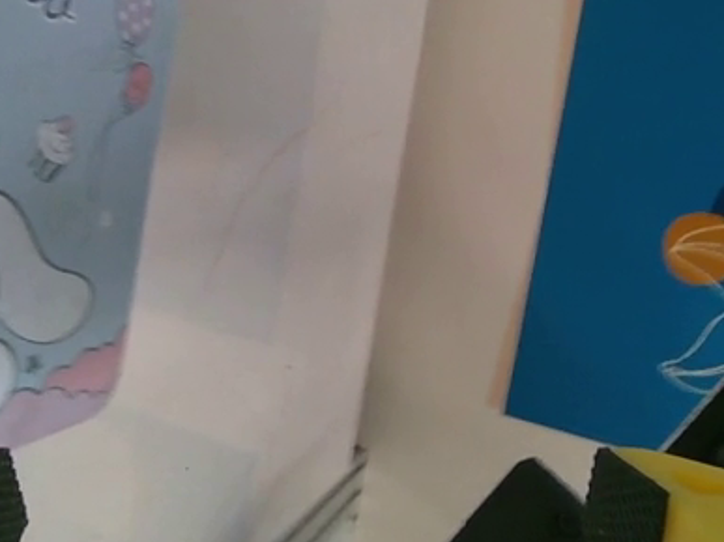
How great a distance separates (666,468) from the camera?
0.089 m

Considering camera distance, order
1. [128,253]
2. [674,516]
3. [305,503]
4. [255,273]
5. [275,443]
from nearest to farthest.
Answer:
[674,516], [128,253], [255,273], [275,443], [305,503]

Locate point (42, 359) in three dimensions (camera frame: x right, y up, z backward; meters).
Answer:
(-0.081, -0.023, -0.182)

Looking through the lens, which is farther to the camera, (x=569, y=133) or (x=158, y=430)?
(x=569, y=133)

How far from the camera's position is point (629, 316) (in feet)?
2.212

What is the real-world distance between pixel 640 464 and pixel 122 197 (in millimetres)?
150

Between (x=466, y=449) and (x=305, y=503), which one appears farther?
(x=466, y=449)

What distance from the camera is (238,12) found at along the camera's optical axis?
0.368 m

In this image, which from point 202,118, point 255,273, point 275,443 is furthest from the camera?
point 275,443

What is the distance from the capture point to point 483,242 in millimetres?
710

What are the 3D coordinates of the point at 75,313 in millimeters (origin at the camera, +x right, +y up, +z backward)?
(-76, -11, -190)

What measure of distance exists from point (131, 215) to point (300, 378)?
37.5cm

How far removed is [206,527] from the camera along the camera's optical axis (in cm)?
46.5

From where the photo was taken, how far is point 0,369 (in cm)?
16.9

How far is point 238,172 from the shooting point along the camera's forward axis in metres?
0.405

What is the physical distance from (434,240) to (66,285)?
1.840 ft

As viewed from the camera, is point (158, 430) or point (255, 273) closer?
point (158, 430)

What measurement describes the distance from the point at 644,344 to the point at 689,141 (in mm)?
179

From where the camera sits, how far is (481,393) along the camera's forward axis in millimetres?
728

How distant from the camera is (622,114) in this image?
0.658m

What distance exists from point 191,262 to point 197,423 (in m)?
0.103

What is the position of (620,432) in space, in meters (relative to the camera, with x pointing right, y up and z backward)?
(0.227, -0.142, -0.688)

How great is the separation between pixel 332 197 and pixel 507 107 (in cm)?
23.5
